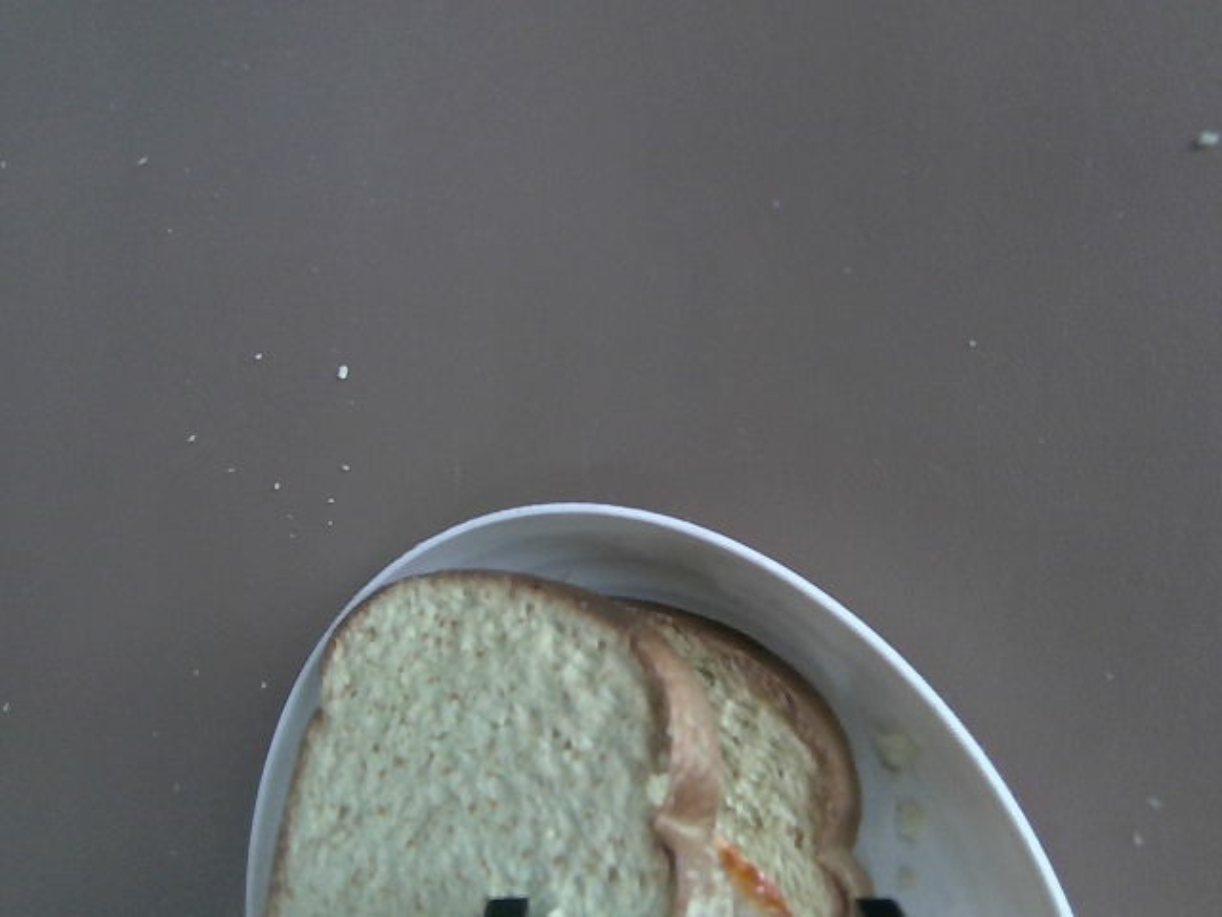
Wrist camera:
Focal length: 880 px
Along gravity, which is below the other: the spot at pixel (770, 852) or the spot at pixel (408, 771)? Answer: the spot at pixel (770, 852)
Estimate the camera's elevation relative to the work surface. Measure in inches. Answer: 7 inches
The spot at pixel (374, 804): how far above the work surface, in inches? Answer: 2 inches
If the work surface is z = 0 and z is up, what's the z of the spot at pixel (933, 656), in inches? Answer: 0 inches
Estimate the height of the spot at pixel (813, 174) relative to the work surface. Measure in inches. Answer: 0 inches
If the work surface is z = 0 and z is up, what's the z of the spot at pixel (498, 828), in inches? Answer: 2 inches
